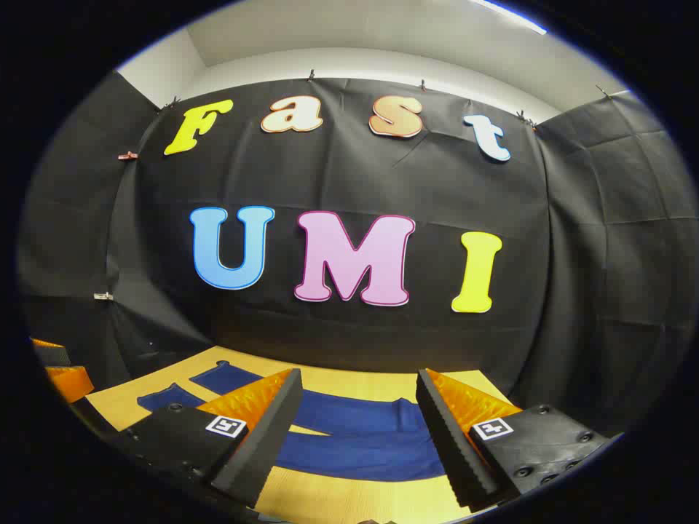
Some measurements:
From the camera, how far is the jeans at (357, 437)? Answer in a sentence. The camera is separated from the jeans at (357, 437) by 37.1 centimeters.
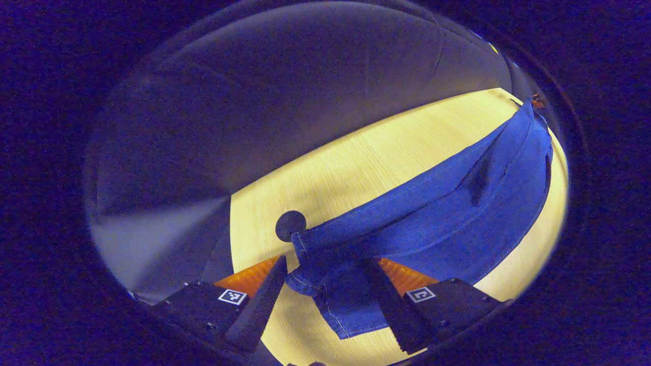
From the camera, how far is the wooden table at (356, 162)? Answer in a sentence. The camera is separated from the wooden table at (356, 162) by 26.9 centimeters.
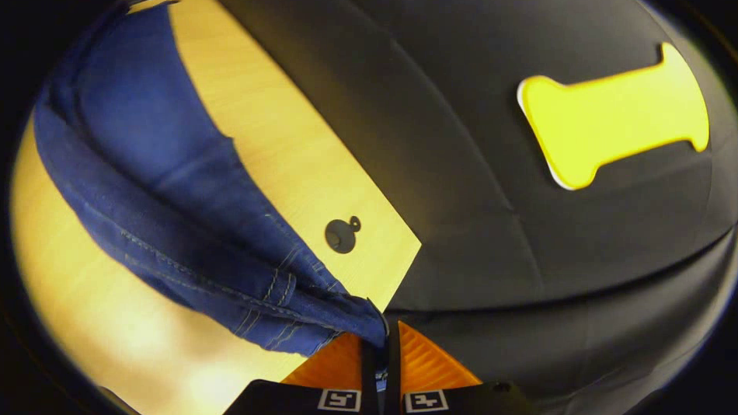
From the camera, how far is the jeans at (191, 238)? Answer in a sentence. The camera is separated from the jeans at (191, 238) by 20.4 centimeters.
